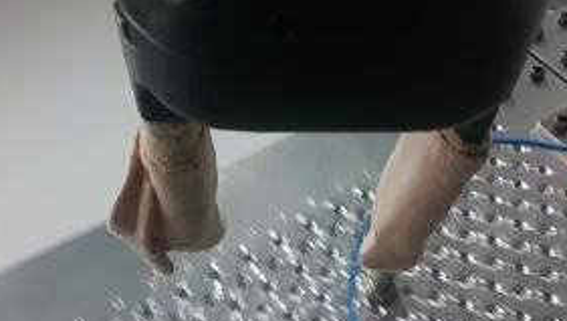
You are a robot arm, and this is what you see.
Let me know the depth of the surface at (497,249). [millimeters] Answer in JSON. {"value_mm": 336}
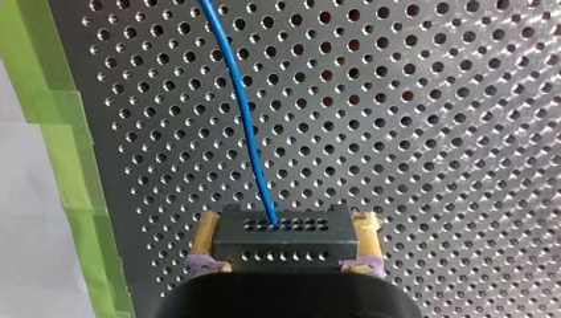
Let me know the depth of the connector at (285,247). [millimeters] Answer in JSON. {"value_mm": 115}
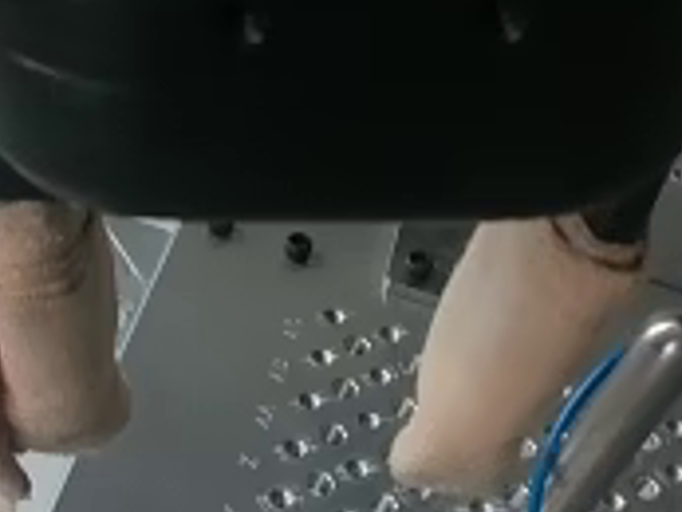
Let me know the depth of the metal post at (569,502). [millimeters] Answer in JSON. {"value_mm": 238}
